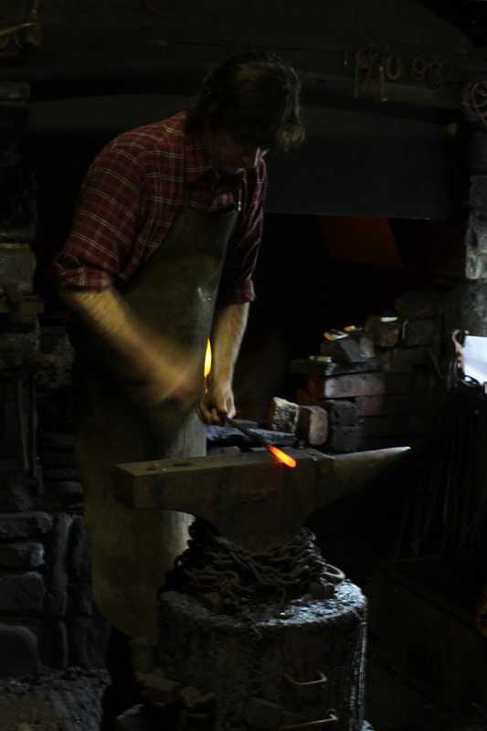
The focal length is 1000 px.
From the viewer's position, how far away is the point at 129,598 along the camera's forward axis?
2787 mm

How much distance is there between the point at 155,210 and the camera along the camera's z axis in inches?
98.7

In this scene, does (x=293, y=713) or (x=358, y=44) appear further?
(x=358, y=44)

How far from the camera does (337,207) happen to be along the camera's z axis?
413 centimetres

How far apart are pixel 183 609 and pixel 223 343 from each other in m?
0.94

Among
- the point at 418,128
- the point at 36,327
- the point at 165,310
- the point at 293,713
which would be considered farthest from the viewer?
the point at 418,128

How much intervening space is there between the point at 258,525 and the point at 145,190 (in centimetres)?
88

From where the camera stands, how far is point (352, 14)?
13.3 ft

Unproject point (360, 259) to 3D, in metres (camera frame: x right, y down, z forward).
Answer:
(0.63, -0.57, 5.38)

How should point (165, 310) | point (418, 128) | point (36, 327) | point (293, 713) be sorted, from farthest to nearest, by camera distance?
point (418, 128) → point (36, 327) → point (165, 310) → point (293, 713)

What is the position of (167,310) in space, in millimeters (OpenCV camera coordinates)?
(-203, -148, 2672)

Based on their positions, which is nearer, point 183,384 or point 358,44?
point 183,384

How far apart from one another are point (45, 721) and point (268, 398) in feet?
8.32

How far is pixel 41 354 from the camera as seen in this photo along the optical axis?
441 cm

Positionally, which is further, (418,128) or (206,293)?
(418,128)

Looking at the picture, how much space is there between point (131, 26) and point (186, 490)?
2130 millimetres

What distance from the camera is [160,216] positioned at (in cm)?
252

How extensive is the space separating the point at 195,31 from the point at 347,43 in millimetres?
659

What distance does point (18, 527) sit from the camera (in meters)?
3.82

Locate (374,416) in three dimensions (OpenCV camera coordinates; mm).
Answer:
(616, 239, 4699)

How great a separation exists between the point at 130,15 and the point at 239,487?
7.03ft

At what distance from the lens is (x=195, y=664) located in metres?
2.17

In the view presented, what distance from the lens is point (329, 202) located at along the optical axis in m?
4.10
